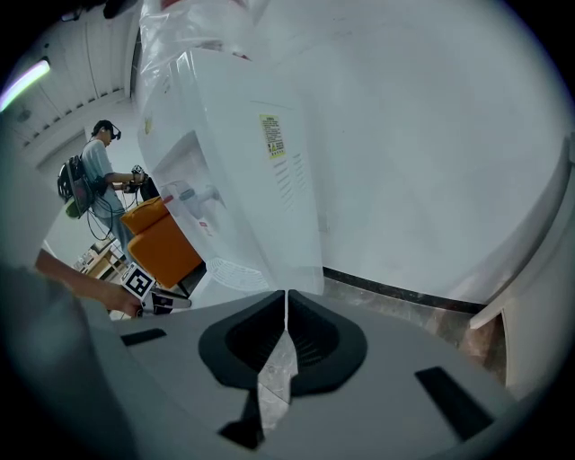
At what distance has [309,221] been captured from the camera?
368mm

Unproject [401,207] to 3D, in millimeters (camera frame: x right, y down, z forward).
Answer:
(311, -51, 314)

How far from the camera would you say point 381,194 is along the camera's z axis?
13.01 inches

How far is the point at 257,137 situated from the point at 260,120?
28mm

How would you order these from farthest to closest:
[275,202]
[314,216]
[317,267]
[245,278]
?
[317,267], [314,216], [245,278], [275,202]

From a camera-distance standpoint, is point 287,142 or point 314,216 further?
point 314,216

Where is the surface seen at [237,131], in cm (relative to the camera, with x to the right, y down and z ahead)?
(-5.8, -10.6, 12.8)

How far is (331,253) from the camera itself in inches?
21.86

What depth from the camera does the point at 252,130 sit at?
0.480 ft

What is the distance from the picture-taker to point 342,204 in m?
0.411

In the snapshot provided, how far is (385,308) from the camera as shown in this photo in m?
0.478

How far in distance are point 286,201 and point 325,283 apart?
0.543 metres

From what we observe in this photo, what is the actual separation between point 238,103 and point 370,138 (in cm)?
30.9

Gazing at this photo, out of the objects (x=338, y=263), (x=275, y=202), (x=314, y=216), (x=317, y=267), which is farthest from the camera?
(x=338, y=263)

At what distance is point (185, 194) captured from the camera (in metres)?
0.156

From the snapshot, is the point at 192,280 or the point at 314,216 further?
the point at 192,280

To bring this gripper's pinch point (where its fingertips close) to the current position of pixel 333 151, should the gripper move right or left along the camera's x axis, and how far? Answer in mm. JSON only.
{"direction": "right", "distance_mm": 130}

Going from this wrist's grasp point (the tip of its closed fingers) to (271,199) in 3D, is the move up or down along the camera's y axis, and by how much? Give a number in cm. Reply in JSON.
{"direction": "up", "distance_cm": 9.5}

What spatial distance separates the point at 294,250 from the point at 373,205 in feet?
0.885

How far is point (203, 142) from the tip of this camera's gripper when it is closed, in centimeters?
15.9

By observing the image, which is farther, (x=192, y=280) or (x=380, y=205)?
(x=192, y=280)

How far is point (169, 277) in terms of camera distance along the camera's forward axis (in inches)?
25.29

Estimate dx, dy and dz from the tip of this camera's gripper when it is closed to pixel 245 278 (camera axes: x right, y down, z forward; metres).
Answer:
(-0.097, 0.070, 0.197)

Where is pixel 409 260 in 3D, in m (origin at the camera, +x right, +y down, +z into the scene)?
(0.411, 0.116, 0.370)

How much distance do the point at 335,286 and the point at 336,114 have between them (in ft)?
2.209

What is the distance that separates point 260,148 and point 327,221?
0.367m

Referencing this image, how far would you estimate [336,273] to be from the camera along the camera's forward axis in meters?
0.603
